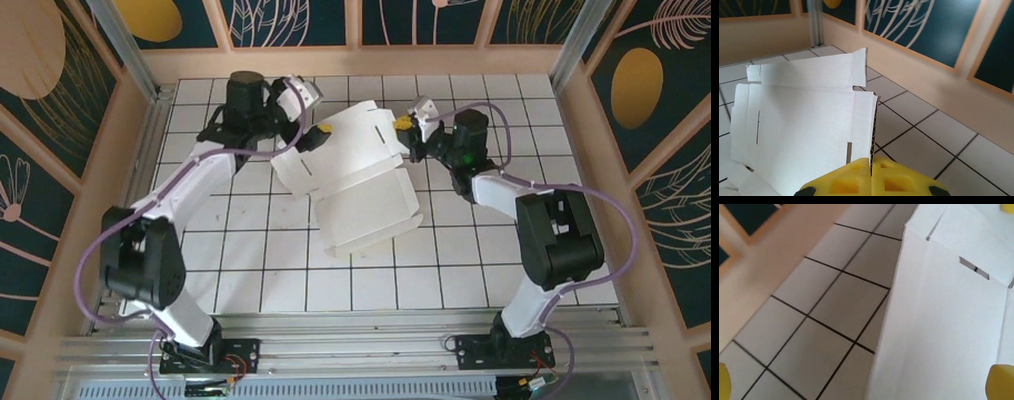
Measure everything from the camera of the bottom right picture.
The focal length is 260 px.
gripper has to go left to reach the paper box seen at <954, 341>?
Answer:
no
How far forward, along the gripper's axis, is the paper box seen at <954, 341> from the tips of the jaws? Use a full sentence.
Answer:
The gripper's remaining advance to be level with the paper box seen at <954, 341> is 3.4 in.
